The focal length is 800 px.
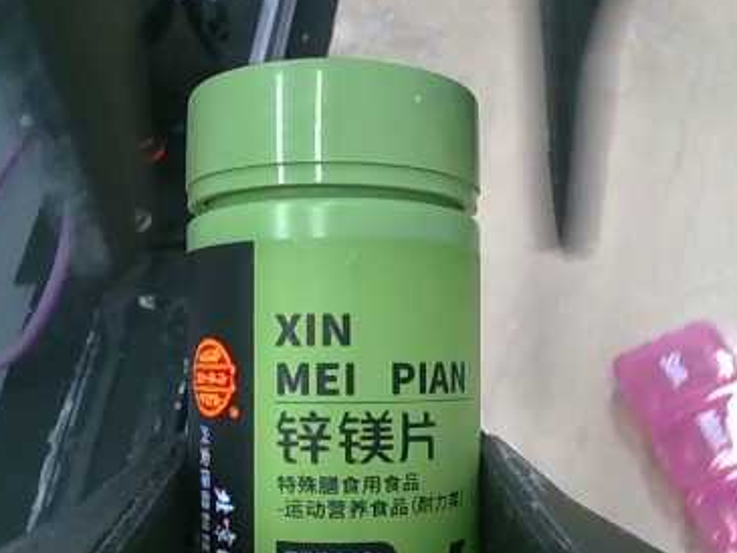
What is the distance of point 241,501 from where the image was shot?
0.110 meters

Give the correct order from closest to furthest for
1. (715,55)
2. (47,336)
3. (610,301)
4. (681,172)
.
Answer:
(610,301) < (681,172) < (715,55) < (47,336)

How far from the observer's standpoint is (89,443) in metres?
0.373

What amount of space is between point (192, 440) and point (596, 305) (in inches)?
9.82

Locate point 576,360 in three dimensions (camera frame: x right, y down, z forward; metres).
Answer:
(0.085, 0.035, 0.327)

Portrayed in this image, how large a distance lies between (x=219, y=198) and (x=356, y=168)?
0.022m

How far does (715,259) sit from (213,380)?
0.899ft

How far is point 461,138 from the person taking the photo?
0.404 ft

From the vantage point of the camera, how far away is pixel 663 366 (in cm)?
29.1

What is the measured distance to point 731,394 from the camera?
0.911 ft

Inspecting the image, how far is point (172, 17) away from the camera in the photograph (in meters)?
0.429

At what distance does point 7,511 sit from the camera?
364mm

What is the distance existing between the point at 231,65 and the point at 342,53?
0.067 metres

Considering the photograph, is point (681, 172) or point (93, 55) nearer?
point (93, 55)

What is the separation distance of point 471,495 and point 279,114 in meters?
0.063

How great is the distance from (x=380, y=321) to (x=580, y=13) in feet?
0.172

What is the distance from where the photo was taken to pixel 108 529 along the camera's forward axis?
0.093 meters

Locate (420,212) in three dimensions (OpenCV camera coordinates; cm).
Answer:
(0.7, -0.9, 11.5)

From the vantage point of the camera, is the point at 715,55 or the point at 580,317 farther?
the point at 715,55

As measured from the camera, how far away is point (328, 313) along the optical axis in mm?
110

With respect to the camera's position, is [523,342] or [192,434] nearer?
[192,434]

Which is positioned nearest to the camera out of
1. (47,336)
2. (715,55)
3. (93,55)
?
(93,55)

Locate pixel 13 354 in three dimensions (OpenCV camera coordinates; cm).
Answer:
(-18.0, 3.9, 39.4)
